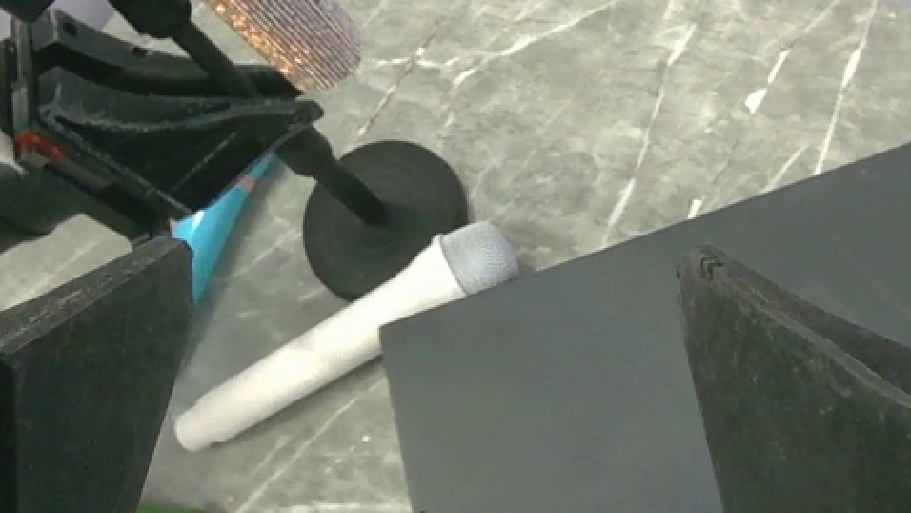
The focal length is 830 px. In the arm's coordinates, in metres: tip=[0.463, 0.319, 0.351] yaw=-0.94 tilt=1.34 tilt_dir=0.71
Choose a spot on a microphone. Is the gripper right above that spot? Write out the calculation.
Microphone: pixel (467, 264)
Where the gripper would land: (651, 446)
Offset right in the image ~ -0.092 m
Offset up in the image ~ 0.101 m
Image right, in the arm's axes = (cos(yaw), sin(yaw)) = (cos(-0.94), sin(-0.94)) = (0.590, -0.808)
Image up, in the arm's axes = (-sin(yaw), cos(yaw)) = (0.808, 0.590)
Move = offset right * image right + offset up * image up = -0.092 * (0.590, -0.808) + 0.101 * (0.808, 0.590) = (0.027, 0.134) m
Goal = tip + move = (0.463, 0.319) + (0.027, 0.134) = (0.490, 0.453) m
Length of the move = sqrt(0.027**2 + 0.134**2) = 0.137 m
Lined up (within 0.02 m)? 0.137 >= 0.02, so no
